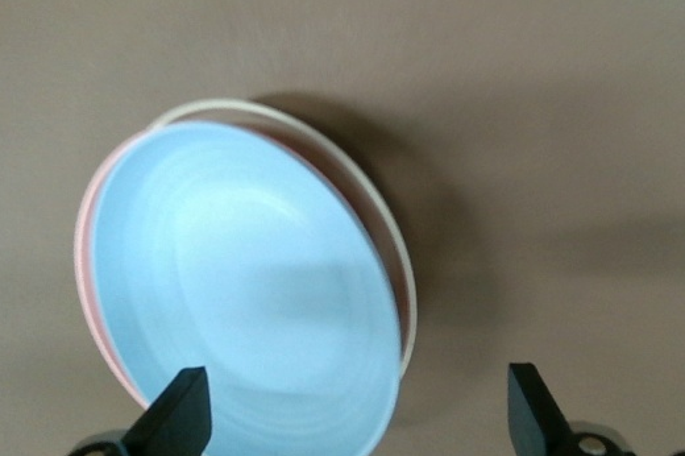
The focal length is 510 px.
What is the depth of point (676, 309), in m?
0.223
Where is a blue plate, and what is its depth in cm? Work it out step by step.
Position in the image: (236, 266)
Edge pixels: (114, 169), (381, 436)
Size in the image = sqrt((381 - 114)**2 + (436 - 169)**2) = 378 px
Real size ~ 18.2 cm
Depth = focal length * real size / size in the image = 510 * 18.2 / 378 = 24.6 cm
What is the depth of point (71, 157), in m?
0.330
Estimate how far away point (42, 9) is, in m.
0.310
